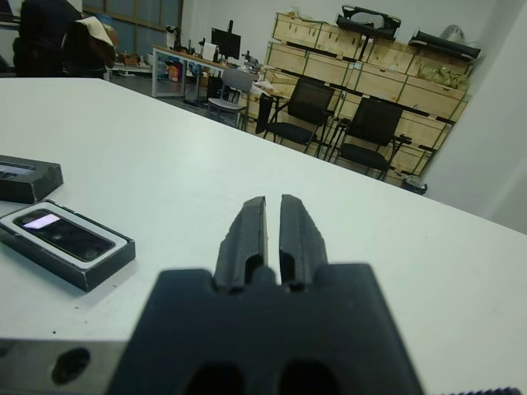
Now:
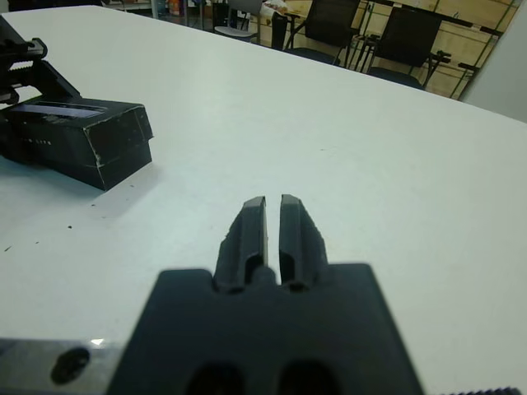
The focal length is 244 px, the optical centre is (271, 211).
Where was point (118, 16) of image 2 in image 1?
[121, 94]
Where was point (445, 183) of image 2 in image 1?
[401, 284]
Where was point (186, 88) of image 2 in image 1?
[179, 178]
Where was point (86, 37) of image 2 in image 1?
[89, 116]
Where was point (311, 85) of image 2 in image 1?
[290, 176]
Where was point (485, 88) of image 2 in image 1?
[442, 167]
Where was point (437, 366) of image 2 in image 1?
out of view
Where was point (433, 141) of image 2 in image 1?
[392, 239]
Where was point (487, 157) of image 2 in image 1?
[438, 255]
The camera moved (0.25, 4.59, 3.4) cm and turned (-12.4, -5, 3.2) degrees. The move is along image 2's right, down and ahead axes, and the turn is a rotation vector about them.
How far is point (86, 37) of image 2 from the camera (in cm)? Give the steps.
In image 1: (89, 116)
Lens distortion: too large to triangulate
Depth: about 45.1 cm
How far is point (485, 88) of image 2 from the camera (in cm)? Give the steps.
In image 1: (442, 167)
Lens distortion: small
With the camera's turn undone = (442, 167) rotated by (12.4, 5, -3.2) degrees = (486, 92)
Disparity in y = 92 - 88 = 4 px, too small to triangulate
Depth: about 221.3 cm
